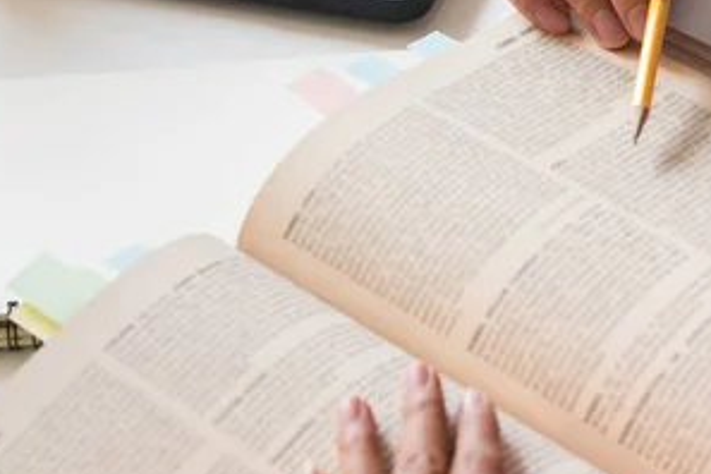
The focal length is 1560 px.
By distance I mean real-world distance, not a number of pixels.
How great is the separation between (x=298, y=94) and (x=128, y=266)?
0.17 meters

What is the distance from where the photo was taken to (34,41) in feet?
3.08

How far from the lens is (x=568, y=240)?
707 mm

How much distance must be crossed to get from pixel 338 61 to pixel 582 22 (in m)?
0.15

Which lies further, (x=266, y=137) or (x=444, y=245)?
(x=266, y=137)

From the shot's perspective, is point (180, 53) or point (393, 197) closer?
point (393, 197)

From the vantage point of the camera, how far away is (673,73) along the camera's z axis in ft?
2.62

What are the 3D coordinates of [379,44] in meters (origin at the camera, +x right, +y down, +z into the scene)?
(0.01, -0.11, 0.90)

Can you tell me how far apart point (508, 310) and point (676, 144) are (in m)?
0.14

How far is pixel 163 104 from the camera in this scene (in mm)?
881

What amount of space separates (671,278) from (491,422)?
0.35 feet

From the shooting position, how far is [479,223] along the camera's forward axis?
719mm

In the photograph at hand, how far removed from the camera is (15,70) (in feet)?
3.03

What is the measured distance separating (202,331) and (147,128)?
0.20 metres

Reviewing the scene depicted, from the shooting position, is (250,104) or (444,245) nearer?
(444,245)

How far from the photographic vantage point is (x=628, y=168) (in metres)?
0.74

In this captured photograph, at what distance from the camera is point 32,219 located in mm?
822

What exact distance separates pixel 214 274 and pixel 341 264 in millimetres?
58

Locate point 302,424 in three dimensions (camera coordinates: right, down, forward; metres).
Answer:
(-0.02, 0.08, 0.67)

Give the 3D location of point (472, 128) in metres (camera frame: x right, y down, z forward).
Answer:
(0.06, -0.05, 0.77)

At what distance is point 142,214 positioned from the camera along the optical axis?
2.68 ft
